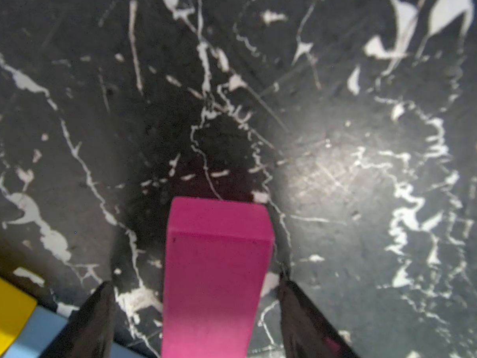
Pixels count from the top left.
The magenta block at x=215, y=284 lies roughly 1.0 inches from the fingertips.
